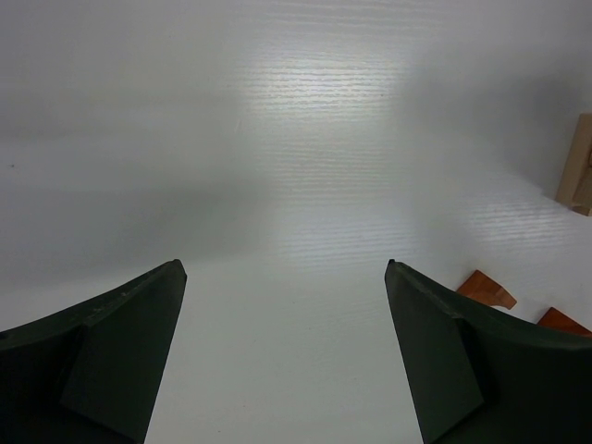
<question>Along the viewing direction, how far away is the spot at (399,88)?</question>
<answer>around 24 cm</answer>
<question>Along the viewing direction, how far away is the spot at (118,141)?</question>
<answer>around 20 cm</answer>
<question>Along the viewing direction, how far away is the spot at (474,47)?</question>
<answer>around 24 cm</answer>
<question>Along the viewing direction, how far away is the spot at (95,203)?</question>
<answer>around 21 cm</answer>
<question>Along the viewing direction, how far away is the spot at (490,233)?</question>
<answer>around 31 cm</answer>
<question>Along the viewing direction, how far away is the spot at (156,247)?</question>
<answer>around 23 cm</answer>
